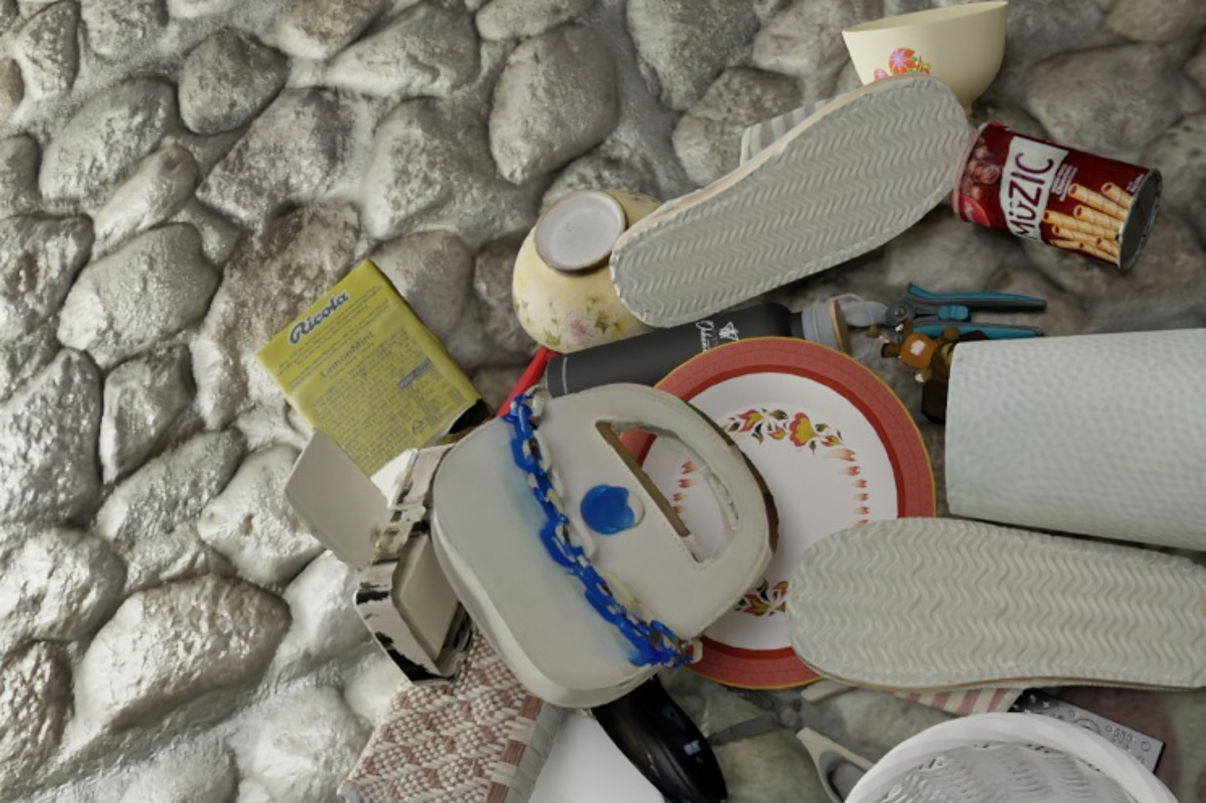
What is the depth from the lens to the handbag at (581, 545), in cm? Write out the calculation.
Edge pixels: (469, 616), (734, 443)
Actual size across the view ≈ 19.7 cm
Size in the image = √((734 - 469)² + (616 - 443)²) = 316 px
Focal length ≈ 1490 px
Distance from the camera = focal length · actual size / size in the image = 1490 · 19.7 / 316 = 92.9 cm
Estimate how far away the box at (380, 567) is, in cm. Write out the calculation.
Edge pixels: (416, 448), (416, 681)
Actual size across the view ≈ 15.2 cm
Size in the image = 681 - 448 = 233 px
Distance from the camera = focal length · actual size / size in the image = 1490 · 15.2 / 233 = 97.2 cm
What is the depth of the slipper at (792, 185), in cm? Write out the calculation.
Edge pixels: (633, 315), (961, 105)
Actual size across the view ≈ 27.4 cm
Size in the image = √((961 - 633)² + (315 - 105)²) = 389 px
Distance from the camera = focal length · actual size / size in the image = 1490 · 27.4 / 389 = 105.0 cm
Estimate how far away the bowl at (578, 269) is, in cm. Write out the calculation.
Edge pixels: (584, 189), (584, 349)
Actual size across the view ≈ 11.9 cm
Size in the image = 349 - 189 = 160 px
Distance from the camera = focal length · actual size / size in the image = 1490 · 11.9 / 160 = 110.8 cm
